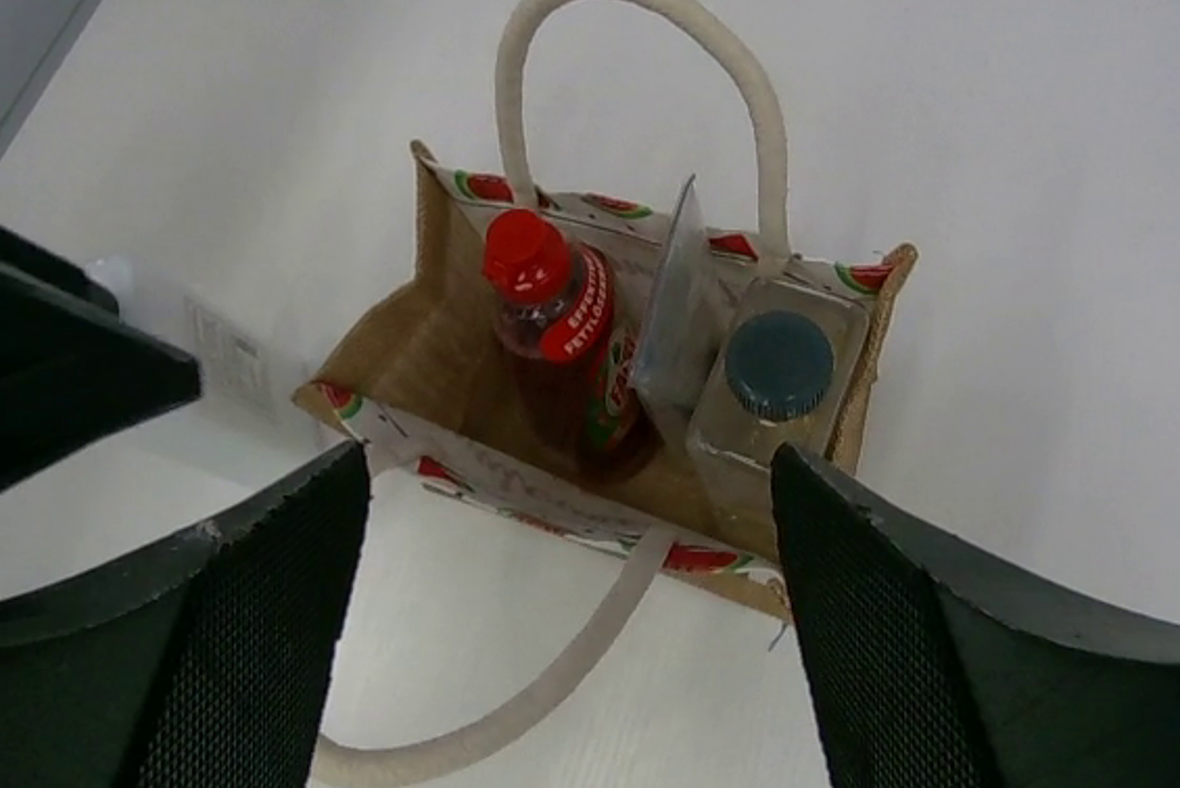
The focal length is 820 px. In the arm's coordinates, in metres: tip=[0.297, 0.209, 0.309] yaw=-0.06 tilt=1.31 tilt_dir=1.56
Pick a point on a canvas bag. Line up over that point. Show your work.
Canvas bag: pixel (416, 385)
Spot straight below the gripper: (651, 572)
Error right in the picture ~ -0.112 m
Error up in the picture ~ 0.098 m
Picture right, in the arm's axes = (cos(yaw), sin(yaw)) = (cos(-0.06), sin(-0.06)) = (0.998, -0.060)
Picture up, in the arm's axes = (-sin(yaw), cos(yaw)) = (0.060, 0.998)
Move = error right * picture right + error up * picture up = -0.112 * (0.998, -0.060) + 0.098 * (0.060, 0.998) = (-0.106, 0.105) m
New position = tip + move = (0.297, 0.209) + (-0.106, 0.105) = (0.191, 0.314) m
Distance to move = sqrt((-0.106)**2 + 0.105**2) = 0.149 m
Lined up to begin with (within 0.02 m)? 0.149 >= 0.02, so no
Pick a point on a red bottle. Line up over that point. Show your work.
Red bottle: pixel (567, 339)
Spot straight below the gripper: (651, 572)
Error right in the picture ~ -0.027 m
Error up in the picture ~ 0.086 m
Picture right, in the arm's axes = (cos(yaw), sin(yaw)) = (cos(-0.06), sin(-0.06)) = (0.998, -0.060)
Picture up, in the arm's axes = (-sin(yaw), cos(yaw)) = (0.060, 0.998)
Move = error right * picture right + error up * picture up = -0.027 * (0.998, -0.060) + 0.086 * (0.060, 0.998) = (-0.022, 0.087) m
New position = tip + move = (0.297, 0.209) + (-0.022, 0.087) = (0.275, 0.296) m
Distance to move = sqrt((-0.022)**2 + 0.087**2) = 0.090 m
Lined up to begin with (within 0.02 m)? 0.090 >= 0.02, so no
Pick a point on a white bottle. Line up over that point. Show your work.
White bottle: pixel (241, 433)
Spot straight below the gripper: (651, 572)
Error right in the picture ~ -0.219 m
Error up in the picture ~ 0.091 m
Picture right, in the arm's axes = (cos(yaw), sin(yaw)) = (cos(-0.06), sin(-0.06)) = (0.998, -0.060)
Picture up, in the arm's axes = (-sin(yaw), cos(yaw)) = (0.060, 0.998)
Move = error right * picture right + error up * picture up = -0.219 * (0.998, -0.060) + 0.091 * (0.060, 0.998) = (-0.213, 0.104) m
New position = tip + move = (0.297, 0.209) + (-0.213, 0.104) = (0.084, 0.313) m
Distance to move = sqrt((-0.213)**2 + 0.104**2) = 0.237 m
Lined up to begin with (within 0.02 m)? 0.237 >= 0.02, so no
